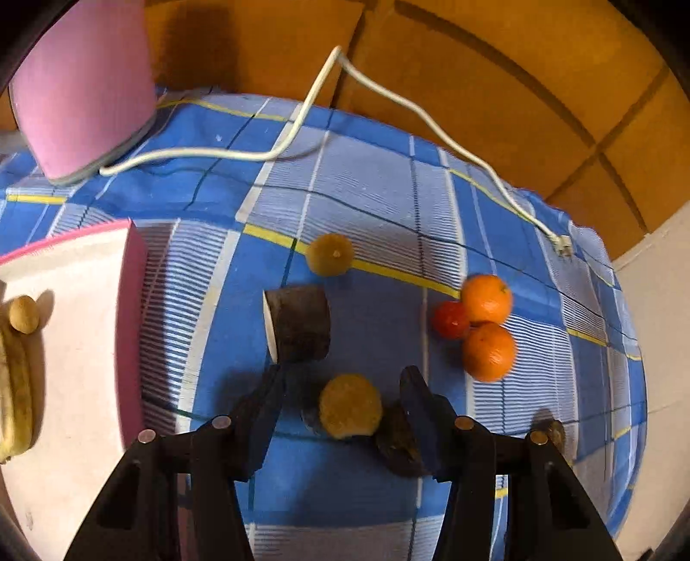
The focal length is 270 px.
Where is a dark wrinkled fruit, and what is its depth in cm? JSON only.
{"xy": [396, 439], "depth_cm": 11.4}
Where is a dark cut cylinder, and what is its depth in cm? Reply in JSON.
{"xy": [298, 330], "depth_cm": 11.0}
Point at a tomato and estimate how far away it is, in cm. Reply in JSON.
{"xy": [450, 319], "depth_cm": 15.8}
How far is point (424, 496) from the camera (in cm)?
12.2
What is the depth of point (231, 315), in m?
0.131
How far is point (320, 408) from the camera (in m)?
0.109
